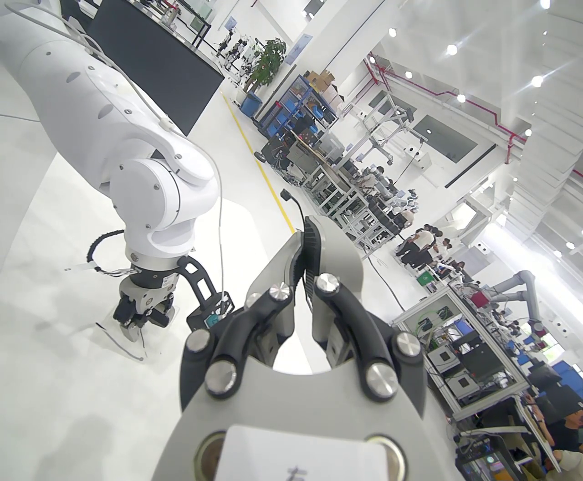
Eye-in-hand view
1. Give me the range from the camera to the surface at column 189, row 84.
1.36 metres
2. I want to know how far the surface at column 508, row 361 is from the camera.
2.01 metres
3. Distance of the surface at column 132, row 41 from the lens?
1.05 metres
4. Quick one: depth of the surface at column 200, row 213?
0.27 metres
5. Please estimate how far the surface at column 189, row 84 lies from the surface at column 508, row 361.
3.74 metres
6. If you measured straight from the surface at column 200, row 213 to the surface at column 387, row 84 with a ruler, what would you get?
7.87 metres
7. how far away is the surface at column 252, row 150 from the surface at column 132, row 41
3.32 metres
8. How much distance separates the camera from the surface at column 252, row 150?
4.33 metres
